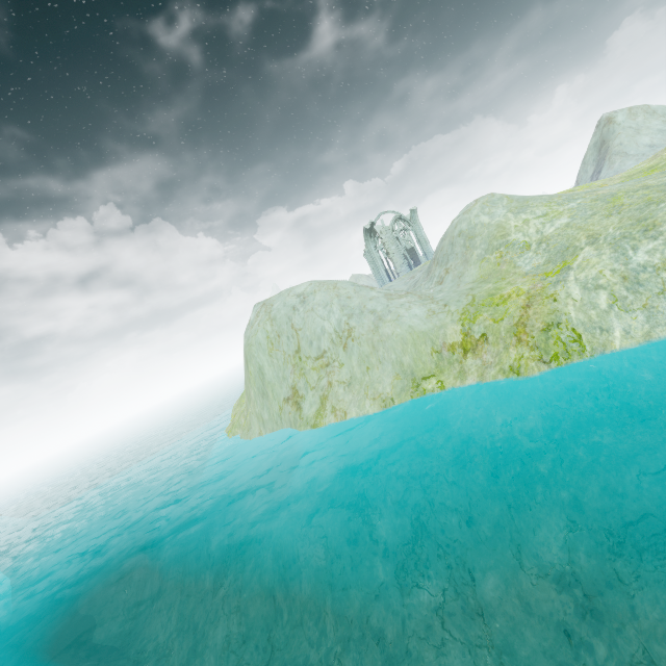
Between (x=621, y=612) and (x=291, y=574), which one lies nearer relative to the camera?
(x=621, y=612)

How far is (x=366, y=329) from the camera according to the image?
18.9 metres

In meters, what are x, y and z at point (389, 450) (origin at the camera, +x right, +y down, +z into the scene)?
(2.48, 5.13, 14.58)

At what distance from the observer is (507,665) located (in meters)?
8.93

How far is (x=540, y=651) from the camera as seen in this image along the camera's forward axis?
29.0 feet

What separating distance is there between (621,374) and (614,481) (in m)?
3.58

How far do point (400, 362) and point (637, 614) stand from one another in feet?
37.0

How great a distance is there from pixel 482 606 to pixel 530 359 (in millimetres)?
8304

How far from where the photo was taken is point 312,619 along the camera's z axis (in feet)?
42.0

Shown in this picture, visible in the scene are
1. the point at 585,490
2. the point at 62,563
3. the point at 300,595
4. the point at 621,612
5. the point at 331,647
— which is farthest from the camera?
the point at 62,563

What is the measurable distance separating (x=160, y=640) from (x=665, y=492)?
900 inches

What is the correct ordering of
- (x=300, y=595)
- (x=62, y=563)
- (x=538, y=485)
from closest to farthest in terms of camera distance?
(x=538, y=485) → (x=300, y=595) → (x=62, y=563)

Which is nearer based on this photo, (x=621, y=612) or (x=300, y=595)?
(x=621, y=612)

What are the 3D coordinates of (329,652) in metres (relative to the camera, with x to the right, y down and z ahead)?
(-0.13, 11.02, 11.47)

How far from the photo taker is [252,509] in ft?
59.6

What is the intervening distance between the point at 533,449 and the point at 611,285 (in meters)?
6.68

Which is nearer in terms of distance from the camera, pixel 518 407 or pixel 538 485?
pixel 538 485

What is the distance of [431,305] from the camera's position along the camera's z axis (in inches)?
712

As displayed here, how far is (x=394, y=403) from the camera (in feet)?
53.6

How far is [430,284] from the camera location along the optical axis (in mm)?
23078

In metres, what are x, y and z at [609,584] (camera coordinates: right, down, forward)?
(7.25, 6.59, 8.73)

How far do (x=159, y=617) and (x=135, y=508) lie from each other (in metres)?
12.7

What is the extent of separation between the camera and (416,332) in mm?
17078
